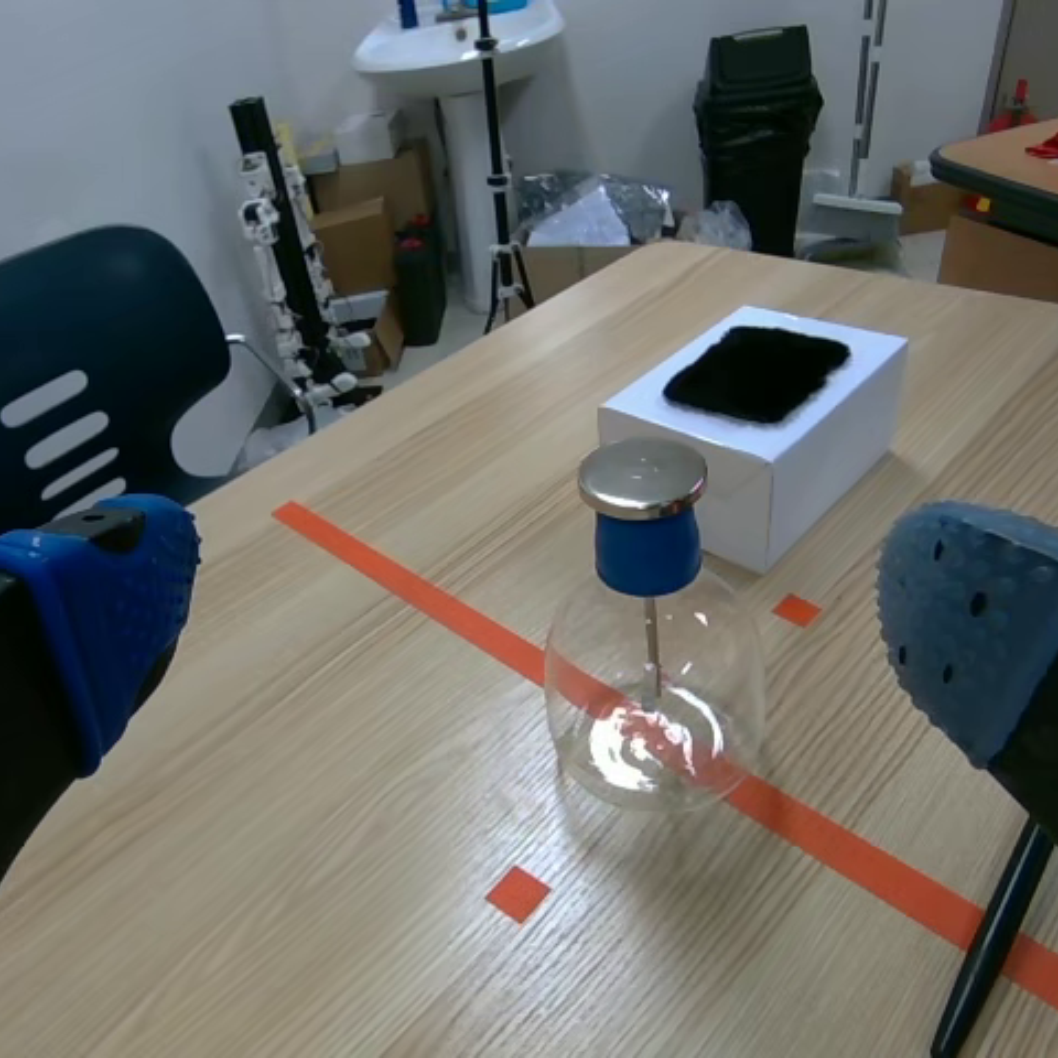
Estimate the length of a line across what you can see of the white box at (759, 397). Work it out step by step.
True size: about 12.9 cm
Opposite edges: (701, 336), (847, 489)
Apparent size = sqrt((847 - 701)^2 + (489 - 336)^2) = 211 px
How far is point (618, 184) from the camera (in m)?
2.48
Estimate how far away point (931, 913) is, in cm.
33.0
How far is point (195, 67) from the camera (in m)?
1.84
